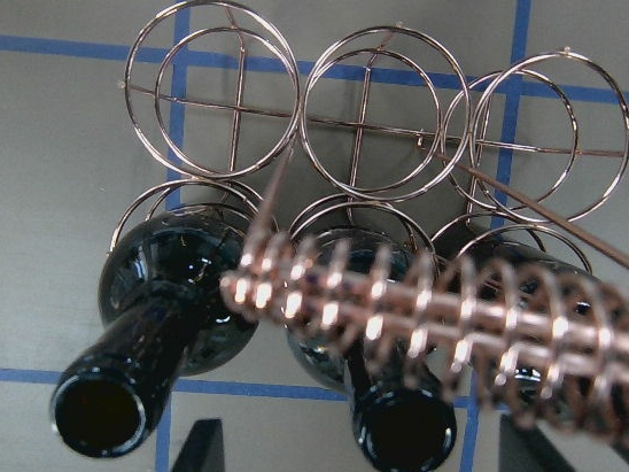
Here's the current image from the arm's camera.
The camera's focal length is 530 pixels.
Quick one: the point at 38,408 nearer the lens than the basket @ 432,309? no
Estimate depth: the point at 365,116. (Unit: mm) 374 mm
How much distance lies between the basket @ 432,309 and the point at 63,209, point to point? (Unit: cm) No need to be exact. 35 cm
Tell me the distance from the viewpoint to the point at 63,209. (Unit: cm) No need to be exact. 38 cm
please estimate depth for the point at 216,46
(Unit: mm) 366 mm
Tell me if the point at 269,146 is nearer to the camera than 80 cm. yes
